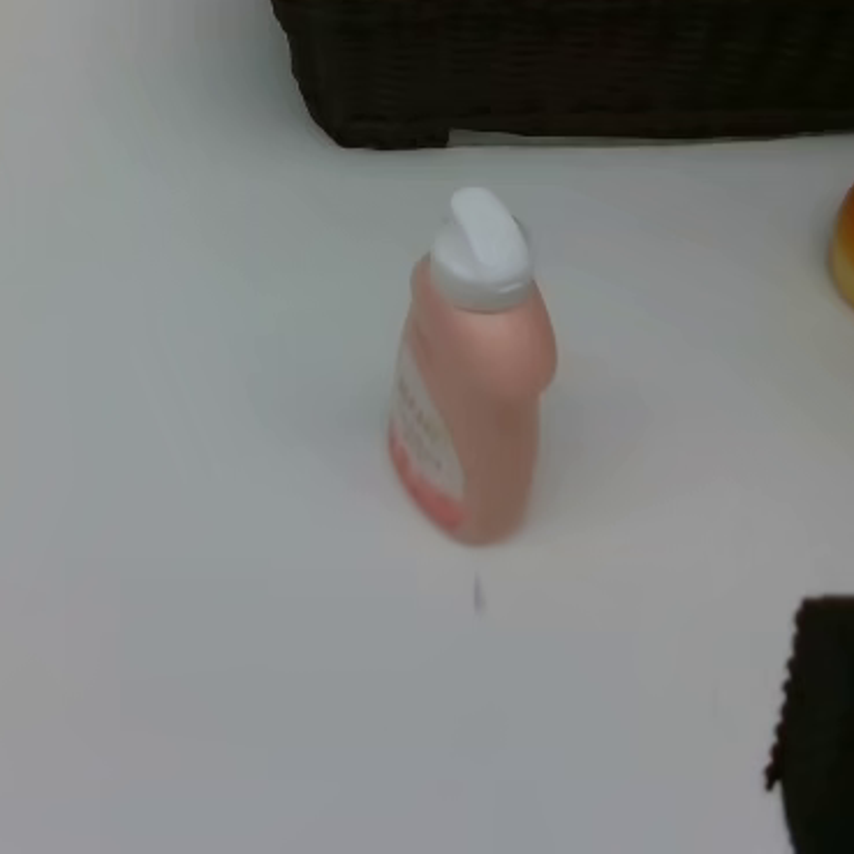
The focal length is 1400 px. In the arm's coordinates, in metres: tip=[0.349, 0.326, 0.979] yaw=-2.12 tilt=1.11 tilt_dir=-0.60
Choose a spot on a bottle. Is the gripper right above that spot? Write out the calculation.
Bottle: pixel (475, 371)
Going straight down, the gripper lands: below the image
Error right in the image ≈ 0.063 m
Error up in the image ≈ 0.167 m
Image right, in the arm's axes = (cos(yaw), sin(yaw)) = (cos(-2.12), sin(-2.12)) = (-0.522, -0.853)
Image up, in the arm's axes = (-sin(yaw), cos(yaw)) = (0.853, -0.522)
Move = error right × image right + error up × image up = 0.063 × (-0.522, -0.853) + 0.167 × (0.853, -0.522) = (0.110, -0.141) m
New position = tip + move = (0.349, 0.326) + (0.110, -0.141) = (0.459, 0.185) m
Distance to move = √(0.110² + (-0.141)²) = 0.179 m
Lined up (within 0.02 m)? 0.179 ≥ 0.02, so no
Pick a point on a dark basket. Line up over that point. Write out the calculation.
Dark basket: pixel (570, 21)
Going straight down, the gripper lands: below the image
Error right in the image ≈ 0.114 m
Error up in the image ≈ 0.330 m
Image right, in the arm's axes = (cos(yaw), sin(yaw)) = (cos(-2.12), sin(-2.12)) = (-0.522, -0.853)
Image up, in the arm's axes = (-sin(yaw), cos(yaw)) = (0.853, -0.522)
Move = error right × image right + error up × image up = 0.114 × (-0.522, -0.853) + 0.330 × (0.853, -0.522) = (0.222, -0.270) m
New position = tip + move = (0.349, 0.326) + (0.222, -0.270) = (0.571, 0.056) m
Distance to move = √(0.222² + (-0.270)²) = 0.350 m
Lined up before the move (within 0.02 m)? 0.350 ≥ 0.02, so no
